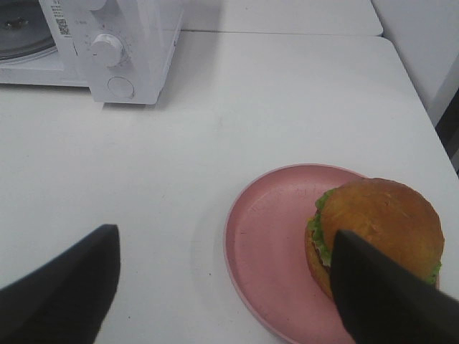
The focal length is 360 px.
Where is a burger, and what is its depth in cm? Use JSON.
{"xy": [380, 223], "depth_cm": 29.2}
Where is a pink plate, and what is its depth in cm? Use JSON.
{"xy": [269, 244], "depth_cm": 37.9}
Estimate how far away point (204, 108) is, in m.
0.543
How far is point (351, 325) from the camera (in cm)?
10.7
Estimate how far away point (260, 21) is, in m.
0.721
